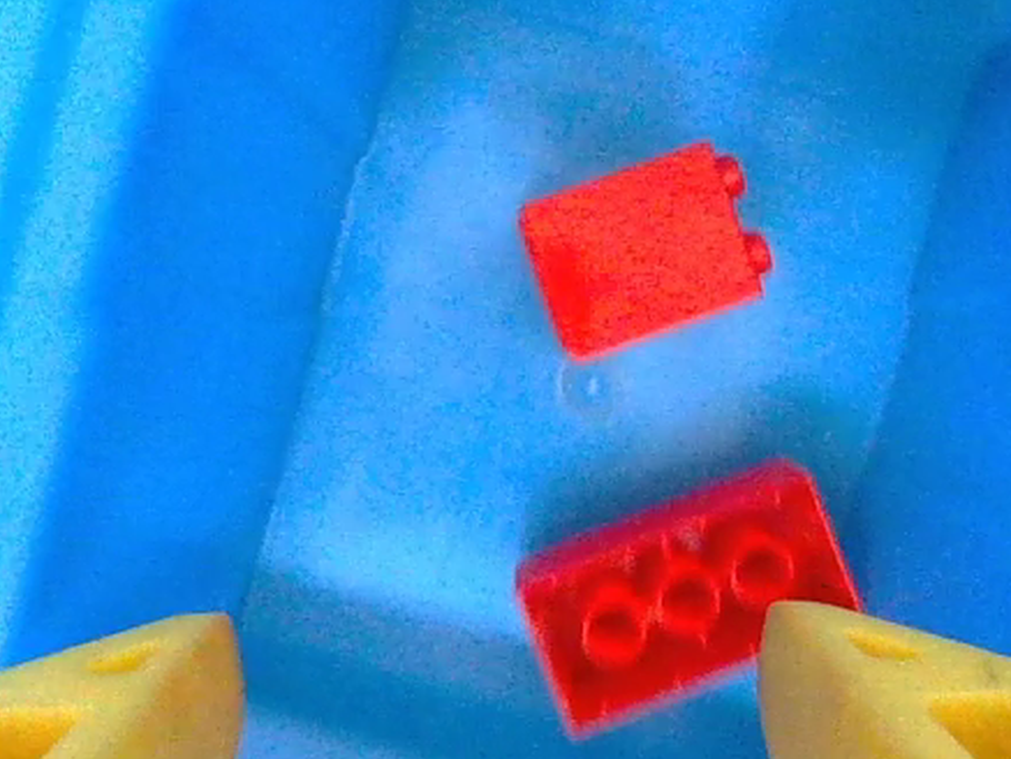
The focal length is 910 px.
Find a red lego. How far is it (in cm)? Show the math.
Pixel: (644, 605)
Edge pixels: (539, 652), (832, 537)
Size in pixels = √((832 - 539)² + (652 - 537)²) = 315 px
Real size ≈ 6.4 cm
Depth = focal length × real size / size in pixels = 910 × 6.4 / 315 = 18.5 cm
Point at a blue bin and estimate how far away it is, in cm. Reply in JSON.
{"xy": [172, 72], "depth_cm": 10.4}
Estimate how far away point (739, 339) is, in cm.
20.2
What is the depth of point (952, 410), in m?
0.17
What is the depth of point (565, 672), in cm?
18.4
